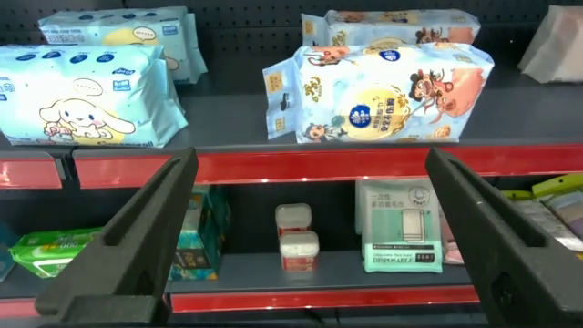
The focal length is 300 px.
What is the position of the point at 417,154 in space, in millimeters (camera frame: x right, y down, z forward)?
(162, -22, 383)

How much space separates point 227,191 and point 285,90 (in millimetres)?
429

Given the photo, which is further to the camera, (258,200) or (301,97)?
(258,200)

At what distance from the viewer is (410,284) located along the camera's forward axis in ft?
2.166

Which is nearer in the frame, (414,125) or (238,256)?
(414,125)

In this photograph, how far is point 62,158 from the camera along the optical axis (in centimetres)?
37.6

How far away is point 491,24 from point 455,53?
0.346 meters

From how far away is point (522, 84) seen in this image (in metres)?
0.474

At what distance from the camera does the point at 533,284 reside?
6.9cm

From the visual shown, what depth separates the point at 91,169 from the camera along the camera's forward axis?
0.376 metres

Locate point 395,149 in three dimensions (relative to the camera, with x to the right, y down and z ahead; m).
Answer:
(0.133, -0.028, 0.381)

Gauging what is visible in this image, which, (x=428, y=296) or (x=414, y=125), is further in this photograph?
(x=428, y=296)

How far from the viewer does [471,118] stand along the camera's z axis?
16.15 inches

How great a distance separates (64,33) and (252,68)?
28.0 cm

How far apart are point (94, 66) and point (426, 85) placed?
37.9cm

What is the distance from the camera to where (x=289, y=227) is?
0.686 m

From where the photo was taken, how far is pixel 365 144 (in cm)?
37.7

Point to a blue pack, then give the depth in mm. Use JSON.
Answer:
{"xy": [86, 96], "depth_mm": 329}
